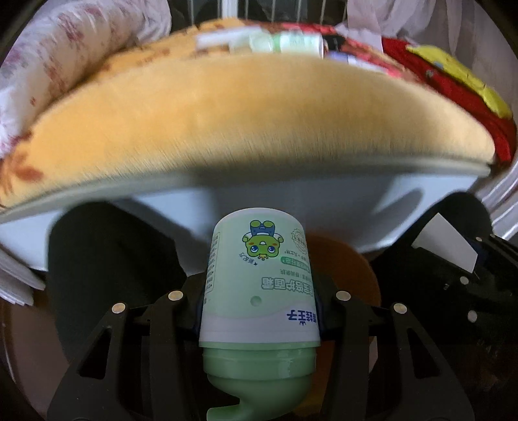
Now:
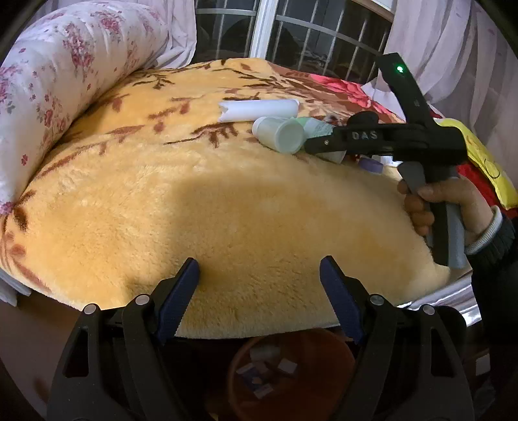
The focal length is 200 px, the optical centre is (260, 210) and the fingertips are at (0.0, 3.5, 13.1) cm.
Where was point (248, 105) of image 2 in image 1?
[217, 35]
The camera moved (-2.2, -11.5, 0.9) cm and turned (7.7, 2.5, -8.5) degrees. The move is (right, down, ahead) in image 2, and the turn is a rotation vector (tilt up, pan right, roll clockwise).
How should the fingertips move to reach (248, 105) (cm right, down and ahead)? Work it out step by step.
Match in image 1: (217, 35)
Lens distortion: too large to triangulate
Estimated depth ≈ 24.7 cm
Right of the camera ≈ -1.6 cm
Down from the camera ≈ -14.6 cm
From the fingertips = (right, down, depth) − fingertips = (-1.6, -14.6, 24.7) − (0.0, 3.5, 13.1) = (-1.6, -18.1, 11.6) cm
Between the fingers? no
